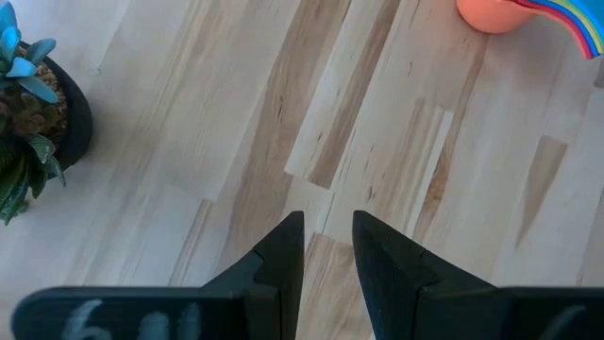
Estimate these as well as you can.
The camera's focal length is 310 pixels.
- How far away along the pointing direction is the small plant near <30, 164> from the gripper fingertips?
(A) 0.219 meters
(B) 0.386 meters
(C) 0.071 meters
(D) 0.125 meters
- C
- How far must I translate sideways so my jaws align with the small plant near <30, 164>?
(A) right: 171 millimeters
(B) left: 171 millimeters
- B
